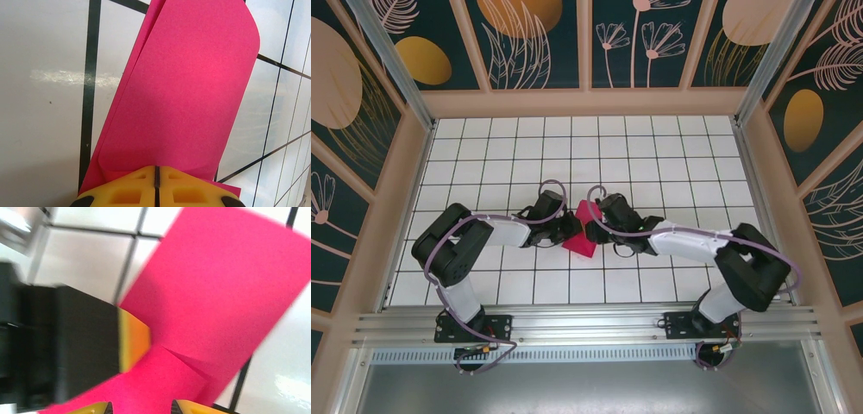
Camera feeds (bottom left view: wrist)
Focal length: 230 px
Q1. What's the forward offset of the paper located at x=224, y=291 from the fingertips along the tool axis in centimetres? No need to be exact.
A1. 7

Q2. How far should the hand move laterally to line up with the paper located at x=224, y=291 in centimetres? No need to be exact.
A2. 5 right

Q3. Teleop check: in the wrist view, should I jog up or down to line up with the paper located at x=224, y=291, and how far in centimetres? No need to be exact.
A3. 3 up

